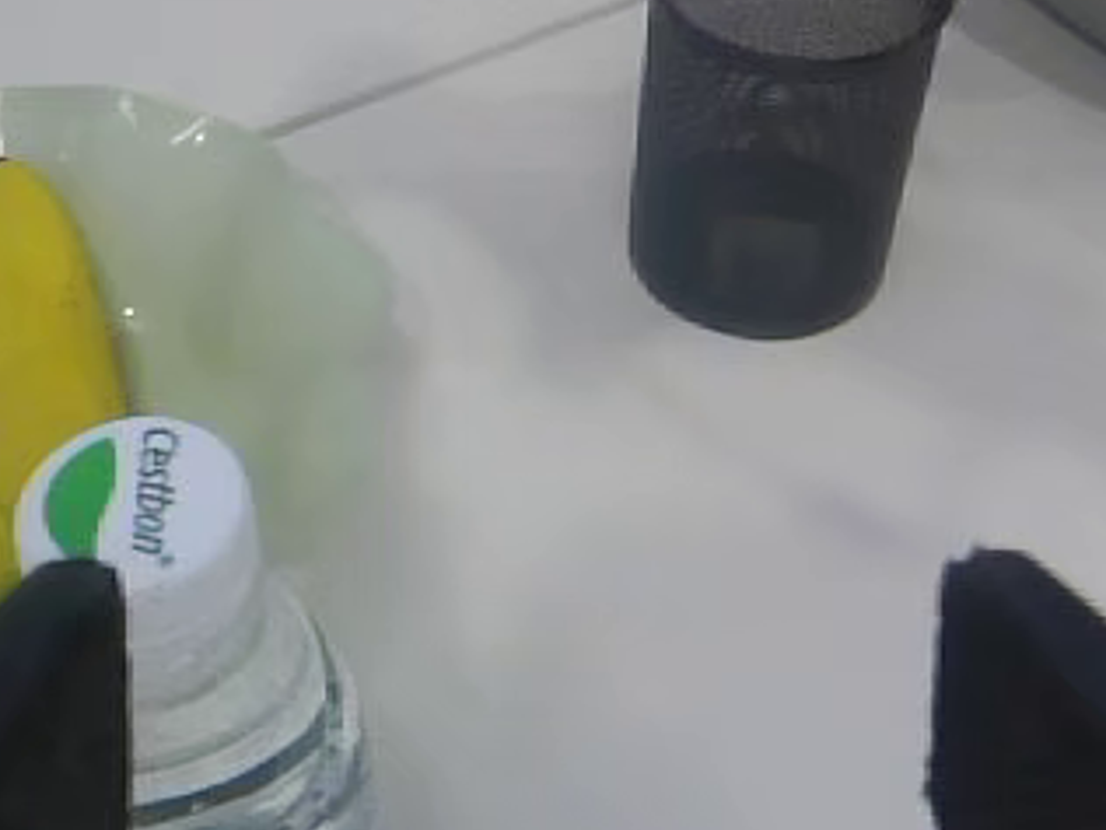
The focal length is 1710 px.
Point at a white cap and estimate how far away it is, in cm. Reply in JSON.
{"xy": [141, 499], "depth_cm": 23.5}
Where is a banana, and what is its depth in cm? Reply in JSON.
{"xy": [33, 323], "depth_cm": 44.4}
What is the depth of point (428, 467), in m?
0.467
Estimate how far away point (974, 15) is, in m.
0.626
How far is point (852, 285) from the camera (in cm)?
50.0
